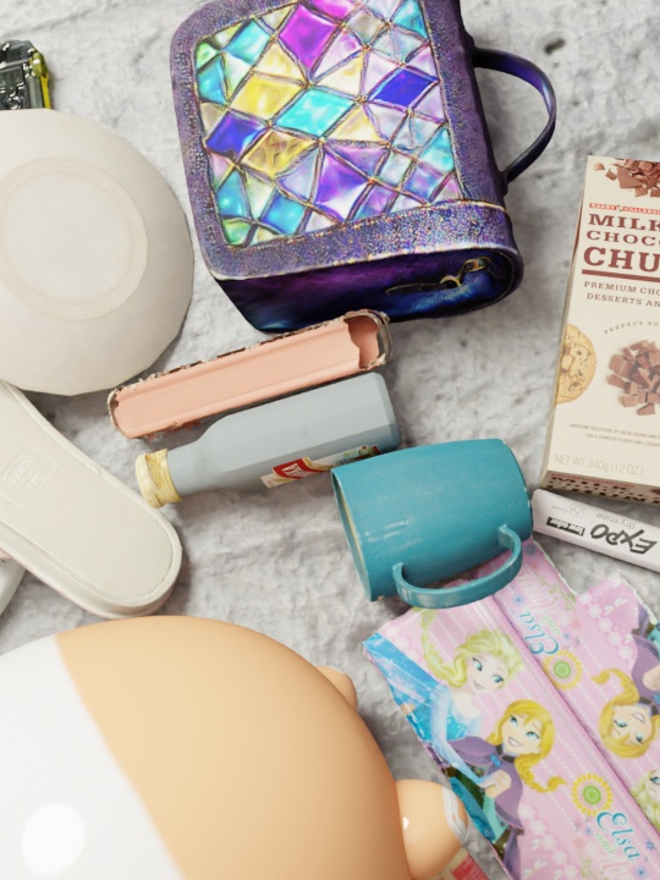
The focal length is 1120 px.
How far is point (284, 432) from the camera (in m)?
0.670
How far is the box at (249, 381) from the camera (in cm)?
69.8
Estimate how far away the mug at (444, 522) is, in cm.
65.4
